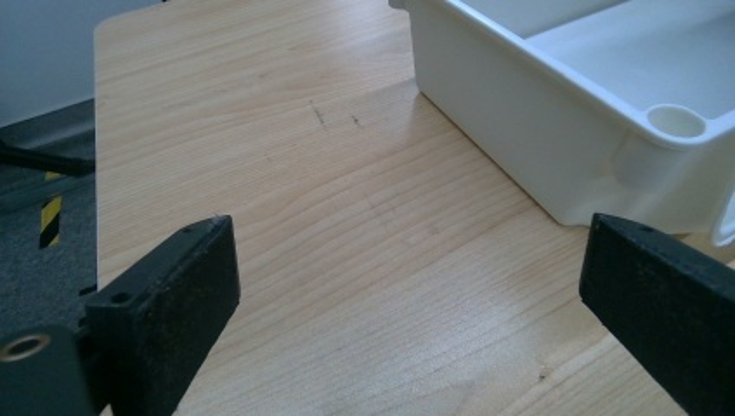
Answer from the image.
Between the point at (345, 274) and the point at (663, 78), which is further from where the shot was taken?
the point at (663, 78)
does the point at (248, 226) sit closer to the lens than the point at (6, 198) does
(Y/N)
Y
What's the distance from my viewpoint to the point at (654, 304) (cm)? Roughly is fine.
7 centimeters
Judge whether the point at (252, 193) lies more than 30 centimeters away from the camera. (Y/N)
N
Give me the depth of the point at (645, 240). (in cm) Roughly is fine.
8 centimeters
